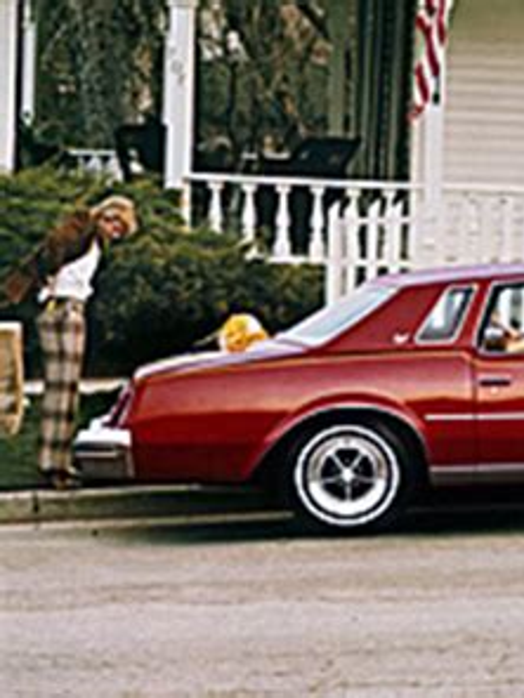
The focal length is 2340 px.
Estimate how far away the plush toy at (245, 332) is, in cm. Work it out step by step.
Edge pixels: (215, 334), (269, 335)
Actual size ≈ 30.7 cm
Size in the image = sqrt((269 - 215)^2 + (335 - 334)^2) = 54 px
Depth = focal length * actual size / size in the image = 2340 * 30.7 / 54 = 1330.3 cm
